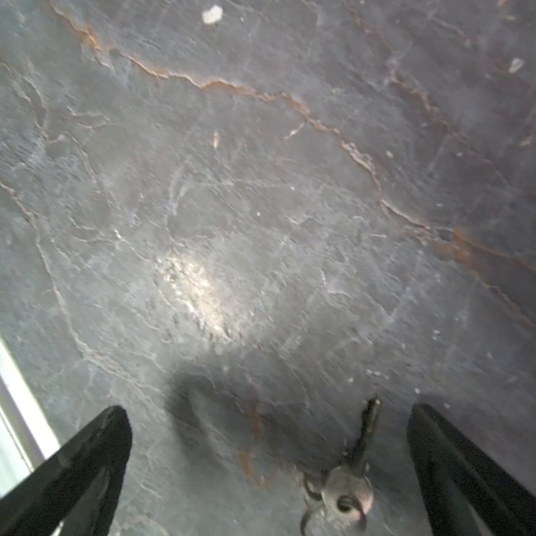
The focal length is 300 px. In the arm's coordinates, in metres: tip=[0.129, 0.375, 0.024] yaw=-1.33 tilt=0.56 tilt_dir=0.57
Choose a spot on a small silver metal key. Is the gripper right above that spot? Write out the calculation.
Small silver metal key: at (351, 478)
Spot straight below the gripper: (273, 409)
Error right in the image ≈ 0.027 m
Error up in the image ≈ -0.021 m
Image right, in the arm's axes = (cos(yaw), sin(yaw)) = (cos(-1.33), sin(-1.33)) = (0.238, -0.971)
Image up, in the arm's axes = (-sin(yaw), cos(yaw)) = (0.971, 0.238)
Move = error right × image right + error up × image up = 0.027 × (0.238, -0.971) + (-0.021) × (0.971, 0.238) = (-0.014, -0.031) m
New position = tip + move = (0.129, 0.375) + (-0.014, -0.031) = (0.115, 0.344) m
Length of the move = √((-0.014)² + (-0.031)²) = 0.034 m
Lined up (within 0.02 m)? 0.034 ≥ 0.02, so no
